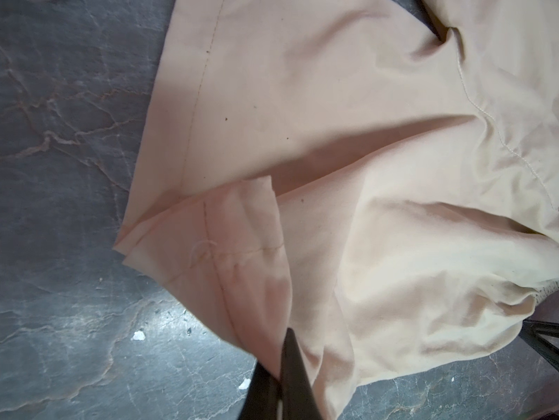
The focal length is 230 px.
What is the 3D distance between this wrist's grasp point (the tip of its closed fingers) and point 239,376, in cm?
9.8

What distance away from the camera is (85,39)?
0.12 meters

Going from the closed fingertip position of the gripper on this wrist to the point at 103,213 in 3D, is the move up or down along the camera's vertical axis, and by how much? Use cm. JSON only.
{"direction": "up", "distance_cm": 4.9}

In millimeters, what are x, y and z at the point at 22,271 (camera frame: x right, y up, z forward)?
(-128, -29, 117)

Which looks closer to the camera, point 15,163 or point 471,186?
point 15,163

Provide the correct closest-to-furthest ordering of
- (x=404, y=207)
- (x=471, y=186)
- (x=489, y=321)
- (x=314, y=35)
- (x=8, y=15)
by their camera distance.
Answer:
1. (x=8, y=15)
2. (x=314, y=35)
3. (x=404, y=207)
4. (x=471, y=186)
5. (x=489, y=321)

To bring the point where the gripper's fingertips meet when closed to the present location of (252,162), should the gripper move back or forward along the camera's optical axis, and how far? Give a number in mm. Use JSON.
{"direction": "forward", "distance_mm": 59}

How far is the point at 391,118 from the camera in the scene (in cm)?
19.2

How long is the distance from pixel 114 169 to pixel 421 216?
0.749 feet

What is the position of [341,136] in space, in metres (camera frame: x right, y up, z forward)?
(0.046, 0.051, 0.174)

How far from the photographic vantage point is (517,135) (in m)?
0.26

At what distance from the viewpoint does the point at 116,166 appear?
13.0 centimetres

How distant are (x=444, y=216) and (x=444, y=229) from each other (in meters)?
0.01

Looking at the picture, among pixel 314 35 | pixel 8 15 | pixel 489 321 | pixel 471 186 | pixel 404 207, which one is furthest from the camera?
pixel 489 321

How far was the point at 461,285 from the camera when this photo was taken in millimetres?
250

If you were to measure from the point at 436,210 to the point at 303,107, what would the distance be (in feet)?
0.50

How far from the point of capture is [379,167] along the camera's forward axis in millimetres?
176

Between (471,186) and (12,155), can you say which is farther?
(471,186)

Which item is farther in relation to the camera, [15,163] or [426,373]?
[426,373]

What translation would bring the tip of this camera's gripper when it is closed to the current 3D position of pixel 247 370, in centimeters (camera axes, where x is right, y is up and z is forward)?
(-2.2, -5.7, 7.5)

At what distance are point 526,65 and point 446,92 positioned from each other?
13.7cm

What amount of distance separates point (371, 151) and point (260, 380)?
0.17m

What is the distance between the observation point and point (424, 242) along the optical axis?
8.02 inches

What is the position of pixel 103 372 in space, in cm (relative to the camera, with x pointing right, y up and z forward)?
(-10.0, -8.6, 13.4)

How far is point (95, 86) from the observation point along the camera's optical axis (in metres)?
0.12

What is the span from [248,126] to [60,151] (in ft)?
0.33

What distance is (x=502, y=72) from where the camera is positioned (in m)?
0.24
